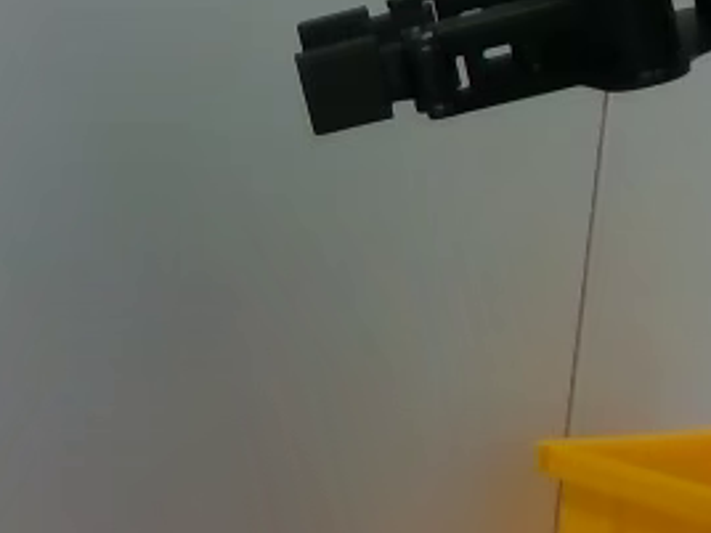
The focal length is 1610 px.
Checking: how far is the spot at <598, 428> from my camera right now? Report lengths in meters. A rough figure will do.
Estimated at 0.65 m.
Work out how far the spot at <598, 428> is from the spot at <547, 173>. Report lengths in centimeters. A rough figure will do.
It comes to 11 cm.
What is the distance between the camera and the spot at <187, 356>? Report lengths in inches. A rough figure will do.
I'd estimate 20 in.
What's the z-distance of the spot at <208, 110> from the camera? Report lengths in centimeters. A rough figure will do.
About 50 cm.
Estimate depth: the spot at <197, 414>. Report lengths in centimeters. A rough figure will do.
51 cm, roughly.
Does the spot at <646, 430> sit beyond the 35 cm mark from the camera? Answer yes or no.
Yes
